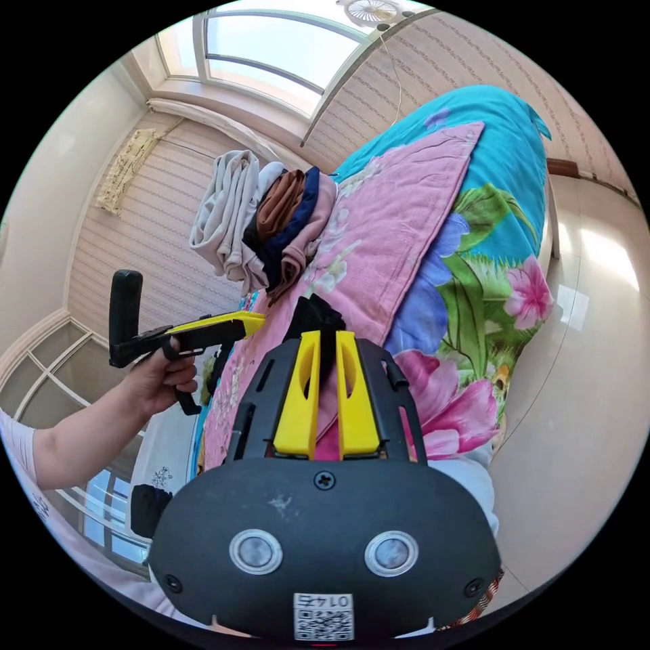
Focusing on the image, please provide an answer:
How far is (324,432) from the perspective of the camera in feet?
0.878

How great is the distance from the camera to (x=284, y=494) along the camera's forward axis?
4.1 centimetres

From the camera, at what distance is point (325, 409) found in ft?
0.917

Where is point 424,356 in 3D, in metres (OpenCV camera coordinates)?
(0.120, 0.029, 0.209)

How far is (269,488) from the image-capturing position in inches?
1.65

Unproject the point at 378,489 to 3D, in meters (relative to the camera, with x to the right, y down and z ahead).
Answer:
(0.015, 0.045, 0.041)

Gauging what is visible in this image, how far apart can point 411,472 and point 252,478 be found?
48 millimetres

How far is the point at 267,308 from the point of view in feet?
2.866

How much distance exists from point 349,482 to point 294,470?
0.054 feet

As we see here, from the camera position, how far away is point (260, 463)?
48 mm

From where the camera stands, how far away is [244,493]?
4.0 centimetres

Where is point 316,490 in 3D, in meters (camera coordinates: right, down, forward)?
(-0.002, 0.044, 0.042)

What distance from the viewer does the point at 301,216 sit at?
0.553m

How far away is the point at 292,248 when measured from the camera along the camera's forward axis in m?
0.527
